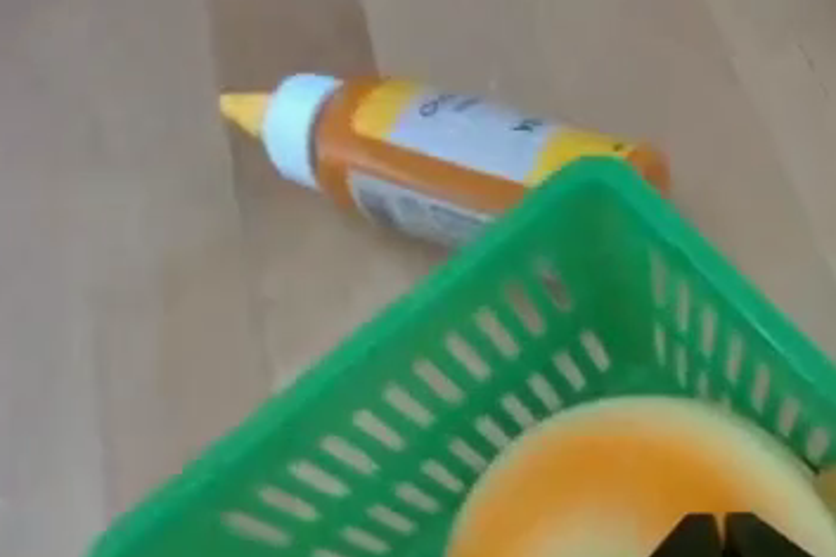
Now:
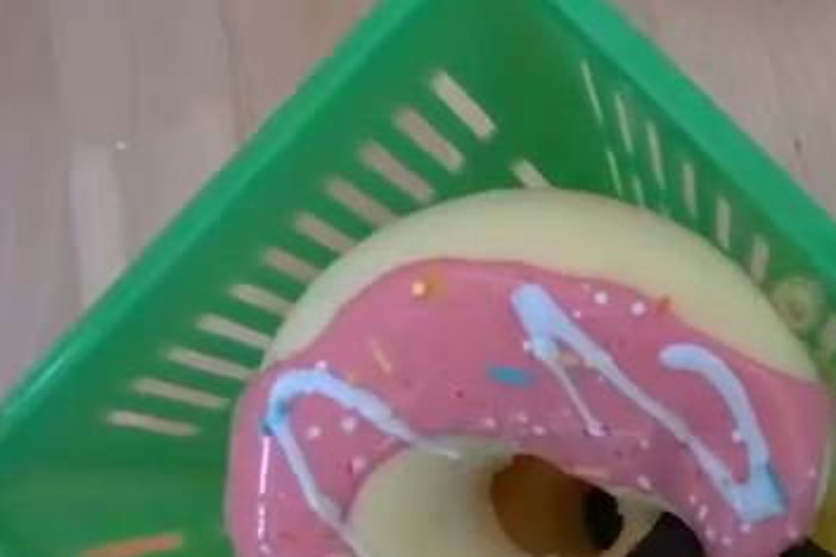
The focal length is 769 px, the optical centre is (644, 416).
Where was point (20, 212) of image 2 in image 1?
out of view
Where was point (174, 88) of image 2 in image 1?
[57, 462]
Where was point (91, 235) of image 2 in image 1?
out of view
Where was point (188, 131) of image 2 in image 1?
[67, 498]
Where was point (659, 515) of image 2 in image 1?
on the gripper
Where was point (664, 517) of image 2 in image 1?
on the gripper
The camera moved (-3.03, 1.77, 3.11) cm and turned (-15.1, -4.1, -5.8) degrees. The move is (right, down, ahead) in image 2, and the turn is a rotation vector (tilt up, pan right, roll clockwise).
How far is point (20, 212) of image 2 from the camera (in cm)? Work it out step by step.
In image 1: out of view, so can't triangulate
Depth by eye ≈ 17.7 cm
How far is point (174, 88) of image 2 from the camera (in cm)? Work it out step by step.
In image 1: (57, 462)
Lens distortion: small
With the camera's turn undone = (57, 462) rotated by (15.1, 4.1, 5.8) degrees = (133, 204)
Shift in y = 204 - 88 = 116 px
Pixels from centre = 204 - 416 = -212 px
Depth = (focal length * move down - pixels from centre * move ahead) / shift = (769 * 1.77 - (-212) * 3.11) / 116 = (1361.13 - (-659.32)) / 116 = 2020.45 / 116 = 17.4 cm
